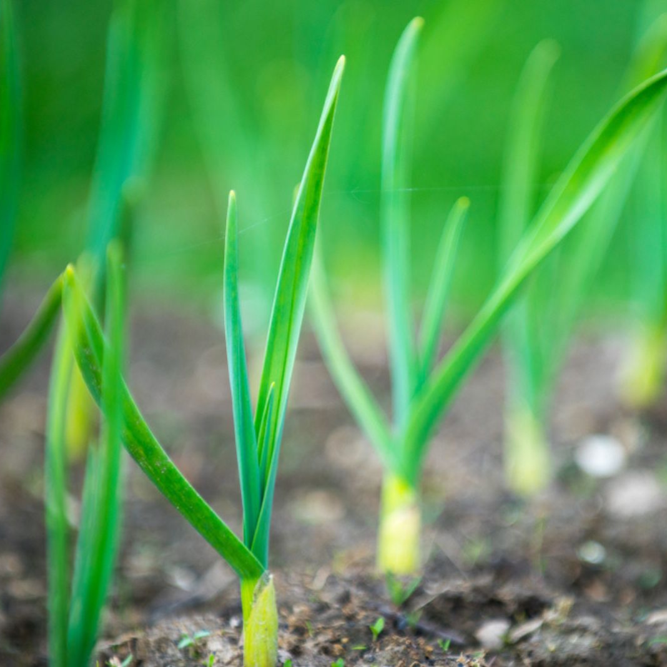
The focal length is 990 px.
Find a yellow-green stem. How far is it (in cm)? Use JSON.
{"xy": [398, 526], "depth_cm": 33.3}
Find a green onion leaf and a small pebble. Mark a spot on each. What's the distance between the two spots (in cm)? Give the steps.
Green onion leaf: pixel (290, 308), depth: about 26.7 cm
Small pebble: pixel (634, 495), depth: about 41.2 cm
Difference across the image: about 14.5 cm
Depth difference = 41.2 - 26.7 = 14.5 cm
Straight-line distance = sqrt(difference across the image^2 + depth difference^2) = sqrt(14.5^2 + 14.5^2) = 20.5 cm
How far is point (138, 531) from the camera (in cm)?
40.0
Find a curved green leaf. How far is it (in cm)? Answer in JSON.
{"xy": [539, 245], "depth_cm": 29.8}
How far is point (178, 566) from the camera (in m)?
0.381
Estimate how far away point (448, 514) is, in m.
0.403
